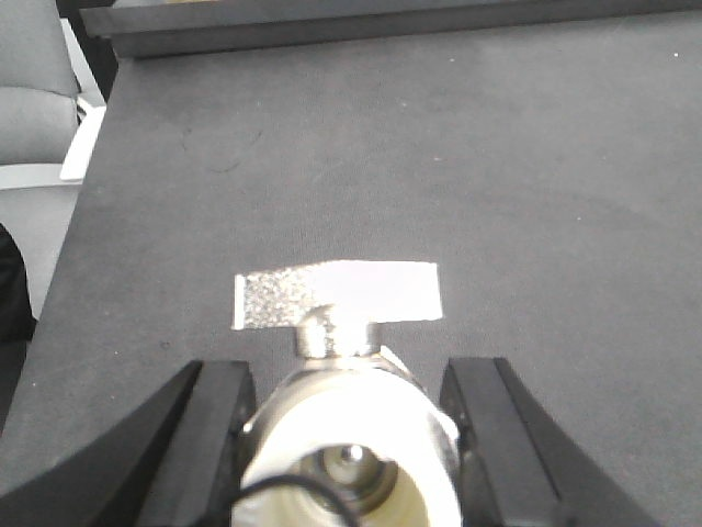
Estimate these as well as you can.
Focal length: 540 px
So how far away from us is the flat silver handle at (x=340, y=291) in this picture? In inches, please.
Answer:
5.1 inches.
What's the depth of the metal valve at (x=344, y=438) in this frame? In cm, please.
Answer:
9.8 centimetres.
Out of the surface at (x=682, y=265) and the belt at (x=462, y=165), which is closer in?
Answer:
The surface at (x=682, y=265).
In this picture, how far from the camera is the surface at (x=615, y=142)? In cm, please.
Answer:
68.0 centimetres.
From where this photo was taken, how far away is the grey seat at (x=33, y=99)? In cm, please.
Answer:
103.7 centimetres.
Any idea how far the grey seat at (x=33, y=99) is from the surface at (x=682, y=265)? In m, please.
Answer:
1.091 metres.
